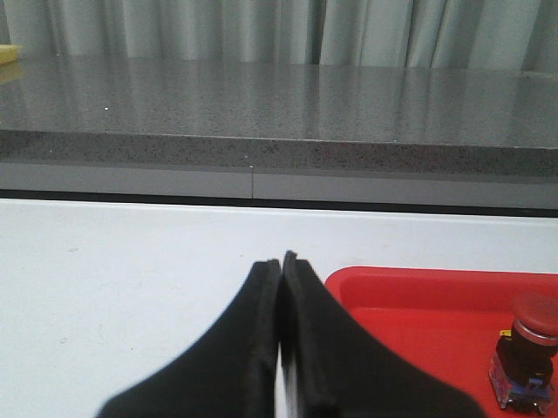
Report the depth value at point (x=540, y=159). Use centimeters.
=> Around 51.9 centimeters.
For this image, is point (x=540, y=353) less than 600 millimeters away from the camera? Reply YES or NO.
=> YES
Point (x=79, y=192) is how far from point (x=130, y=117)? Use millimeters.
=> approx 121 millimeters
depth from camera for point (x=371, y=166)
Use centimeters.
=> Around 53.4 centimeters.
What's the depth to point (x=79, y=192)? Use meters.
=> Its depth is about 0.578 meters.
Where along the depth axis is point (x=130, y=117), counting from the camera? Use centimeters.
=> Approximately 59.4 centimeters.
